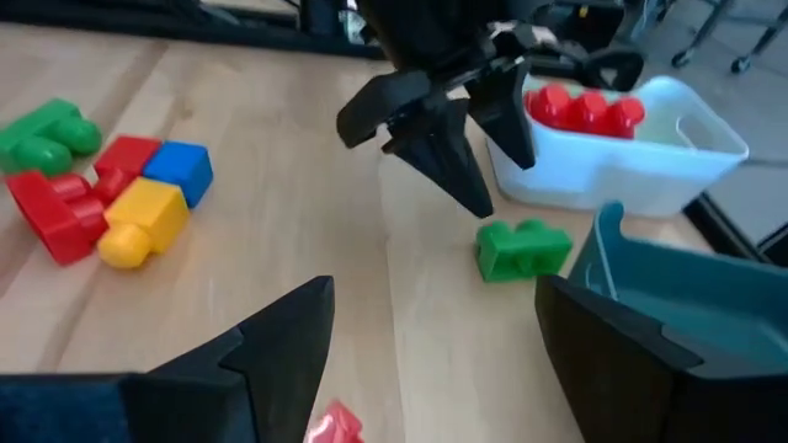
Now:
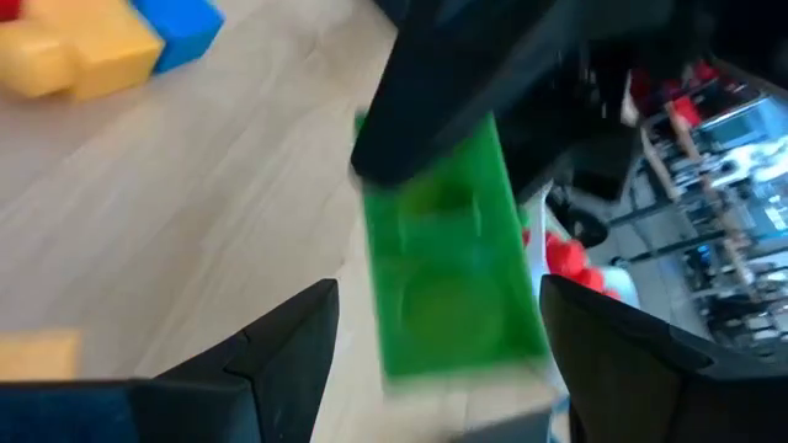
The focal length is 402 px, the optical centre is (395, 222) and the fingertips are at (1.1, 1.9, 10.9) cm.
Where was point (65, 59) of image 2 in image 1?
[142, 232]
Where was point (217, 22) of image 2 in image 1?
[202, 151]
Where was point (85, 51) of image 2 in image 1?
[144, 221]
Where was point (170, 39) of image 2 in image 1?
[182, 182]
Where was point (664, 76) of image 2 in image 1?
out of view
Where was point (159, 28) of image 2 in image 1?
[170, 180]
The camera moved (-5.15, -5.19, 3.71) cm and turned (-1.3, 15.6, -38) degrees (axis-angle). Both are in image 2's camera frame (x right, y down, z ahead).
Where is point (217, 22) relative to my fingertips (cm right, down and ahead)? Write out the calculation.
In image 1: (202, 151)
Lens distortion: small
With the camera's turn undone = (202, 151) rotated by (1.3, -15.6, 38) degrees = (161, -31)
Shift in x = 161 - 217 = -56 px
Pixels from centre = 161 - 395 = -234 px
Depth = (focal length * move right - pixels from centre * move ahead) / shift = (402 * (-5.15) - (-234) * 3.71) / (-56) = (-2070.3 - (-868.14)) / (-56) = -1202.16 / (-56) = 21.5 cm
Right of the camera = (x - centre x) * depth / focal length = (217 - 395) * 21.5 / 402 = -9.5 cm
Down from the camera = (y - centre y) * depth / focal length = (22 - 222) * 21.5 / 402 = -10.7 cm
Offset = (right, down, depth) - fingertips = (-9.5, -10.7, 21.5) - (1.1, 1.9, 10.9) = (-10.6, -12.6, 10.6) cm
If I closed now, would that point be between the fingertips? no
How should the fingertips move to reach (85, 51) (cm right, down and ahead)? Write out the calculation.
In image 1: (144, 221)
Lens distortion: small
With the camera's turn undone = (144, 221) rotated by (1.3, -15.6, 38) degrees = (39, -21)
Shift in y = -21 - 51 = -72 px
Pixels from centre = -21 - 222 = -243 px
Depth = (focal length * move down - pixels from centre * move ahead) / shift = (402 * (-5.19) - (-243) * 3.71) / (-72) = (-2086.38 - (-901.53)) / (-72) = -1184.85 / (-72) = 16.5 cm
Right of the camera: about -12.9 cm
Down from the camera: about -7.1 cm
Offset = (right, down, depth) - fingertips = (-12.9, -7.1, 16.5) - (1.1, 1.9, 10.9) = (-14.0, -9.0, 5.6) cm
If I closed now, would that point be between the fingertips? no
